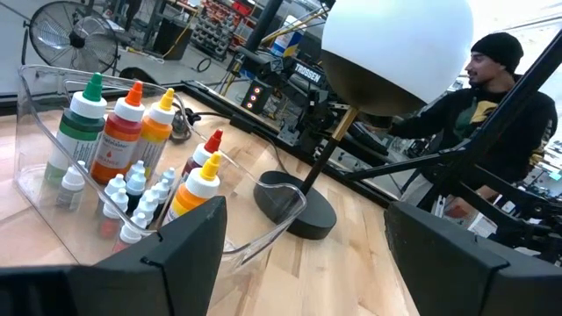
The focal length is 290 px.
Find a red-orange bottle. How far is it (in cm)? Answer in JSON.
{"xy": [124, 125], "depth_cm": 32.5}
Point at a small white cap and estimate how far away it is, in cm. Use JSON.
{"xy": [89, 109], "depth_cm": 28.7}
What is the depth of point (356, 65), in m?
0.41
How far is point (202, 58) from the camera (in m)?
3.94
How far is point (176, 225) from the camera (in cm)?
7.8
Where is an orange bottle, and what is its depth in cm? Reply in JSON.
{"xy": [156, 121], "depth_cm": 34.9}
